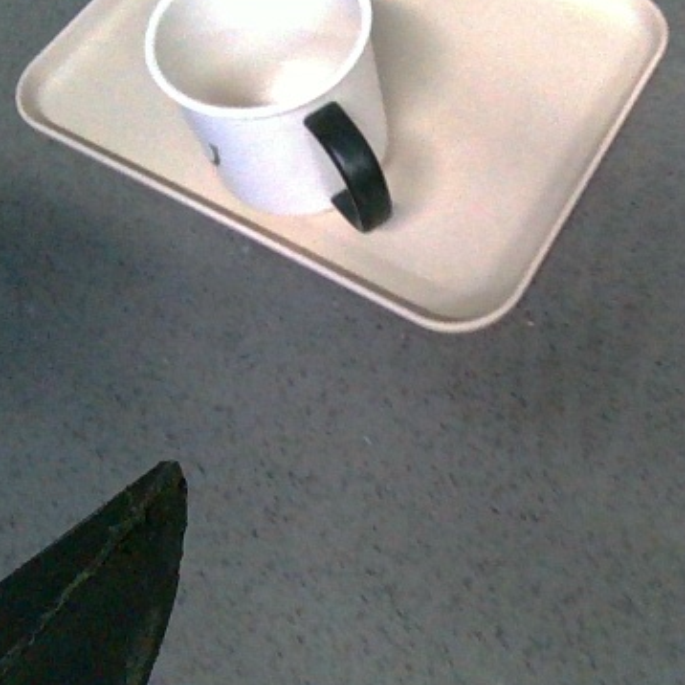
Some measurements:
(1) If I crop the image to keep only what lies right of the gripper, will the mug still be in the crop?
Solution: no
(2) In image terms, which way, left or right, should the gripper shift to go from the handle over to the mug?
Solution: left
